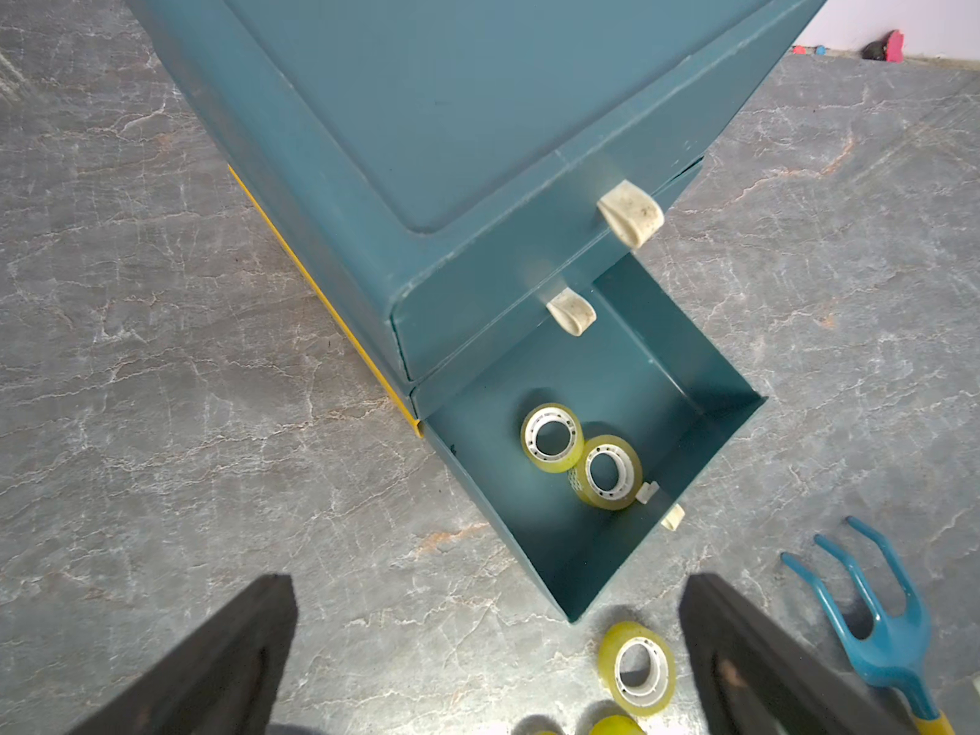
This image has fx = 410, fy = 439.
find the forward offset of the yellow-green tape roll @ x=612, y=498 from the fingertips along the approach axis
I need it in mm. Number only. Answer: 155
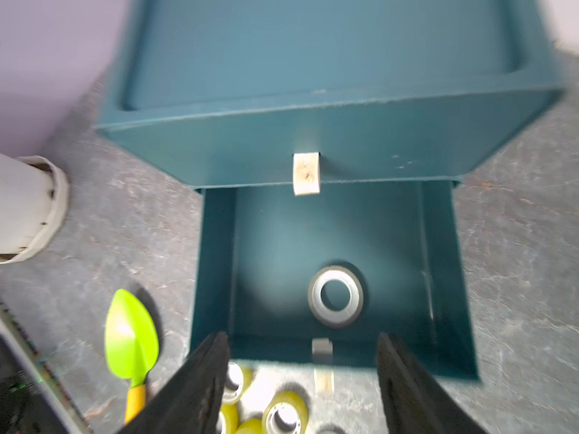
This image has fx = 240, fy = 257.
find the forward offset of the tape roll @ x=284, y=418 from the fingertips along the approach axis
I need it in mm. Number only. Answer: 81
